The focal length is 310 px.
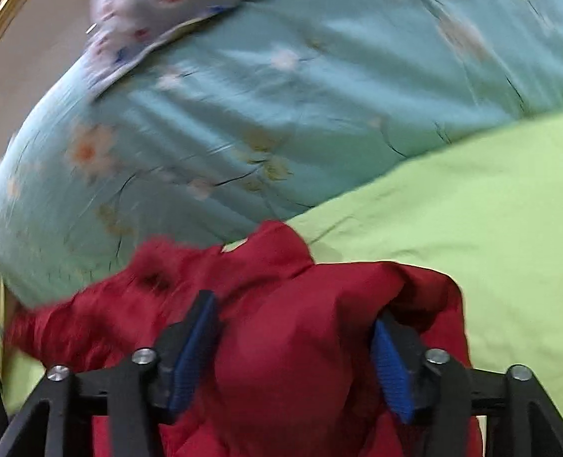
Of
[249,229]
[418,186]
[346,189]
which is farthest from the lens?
[249,229]

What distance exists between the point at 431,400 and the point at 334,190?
0.343 meters

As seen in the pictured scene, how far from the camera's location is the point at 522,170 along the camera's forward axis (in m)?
0.265

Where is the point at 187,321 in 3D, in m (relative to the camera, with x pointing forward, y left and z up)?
(0.096, 0.031, -0.031)

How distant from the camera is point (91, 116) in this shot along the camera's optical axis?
0.350m

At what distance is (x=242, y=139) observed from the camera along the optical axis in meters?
0.366

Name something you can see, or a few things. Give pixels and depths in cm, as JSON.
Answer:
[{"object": "green sheet", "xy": [529, 248], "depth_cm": 20.9}]

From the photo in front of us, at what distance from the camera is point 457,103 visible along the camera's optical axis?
32.3 cm

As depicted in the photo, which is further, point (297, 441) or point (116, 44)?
point (116, 44)

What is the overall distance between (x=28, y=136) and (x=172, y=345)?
558mm

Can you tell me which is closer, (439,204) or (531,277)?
(531,277)

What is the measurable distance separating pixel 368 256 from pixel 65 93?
482mm

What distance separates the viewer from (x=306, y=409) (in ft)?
0.320

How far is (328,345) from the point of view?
9.8cm

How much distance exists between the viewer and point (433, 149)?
1.148 feet

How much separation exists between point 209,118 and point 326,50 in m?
0.167

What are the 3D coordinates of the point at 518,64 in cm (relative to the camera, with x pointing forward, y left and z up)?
(28.2, -32.6, 22.1)

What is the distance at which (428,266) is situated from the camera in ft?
0.873
